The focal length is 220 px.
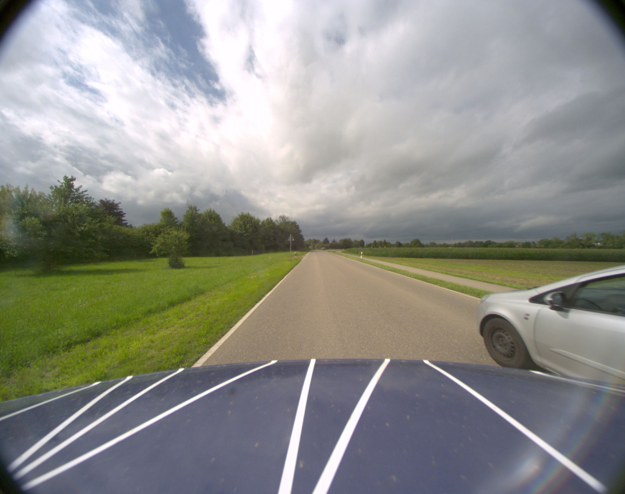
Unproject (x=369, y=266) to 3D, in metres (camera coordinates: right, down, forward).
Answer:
(4.57, 1.43, 18.17)

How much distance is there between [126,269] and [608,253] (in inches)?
3581

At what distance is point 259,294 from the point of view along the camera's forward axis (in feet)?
25.2

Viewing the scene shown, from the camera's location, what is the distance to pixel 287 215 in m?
75.2

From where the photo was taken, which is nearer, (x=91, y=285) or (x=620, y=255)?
(x=91, y=285)

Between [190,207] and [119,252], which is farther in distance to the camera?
[190,207]

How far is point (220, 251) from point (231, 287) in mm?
41897

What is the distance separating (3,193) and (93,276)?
2231 centimetres

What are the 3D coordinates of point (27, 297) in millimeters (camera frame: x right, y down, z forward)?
(-13004, 2183, 9964)

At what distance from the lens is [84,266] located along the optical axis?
2476cm

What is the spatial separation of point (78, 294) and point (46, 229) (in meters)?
13.9

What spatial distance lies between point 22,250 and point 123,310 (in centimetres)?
2000

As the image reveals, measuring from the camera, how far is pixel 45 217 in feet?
59.4

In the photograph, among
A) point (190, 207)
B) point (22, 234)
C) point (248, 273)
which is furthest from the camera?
point (190, 207)

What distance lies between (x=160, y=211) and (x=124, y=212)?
25.5ft

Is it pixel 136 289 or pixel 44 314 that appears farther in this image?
pixel 136 289

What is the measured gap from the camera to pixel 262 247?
5940cm

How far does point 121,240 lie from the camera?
33.6 metres

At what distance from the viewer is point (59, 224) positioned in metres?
18.3

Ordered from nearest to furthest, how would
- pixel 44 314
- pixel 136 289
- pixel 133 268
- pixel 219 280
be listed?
pixel 44 314
pixel 136 289
pixel 219 280
pixel 133 268

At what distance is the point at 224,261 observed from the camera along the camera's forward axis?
30.3 metres

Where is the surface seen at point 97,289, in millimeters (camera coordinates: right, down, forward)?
(-10876, 2028, 11020)

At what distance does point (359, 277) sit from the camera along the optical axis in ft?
37.6
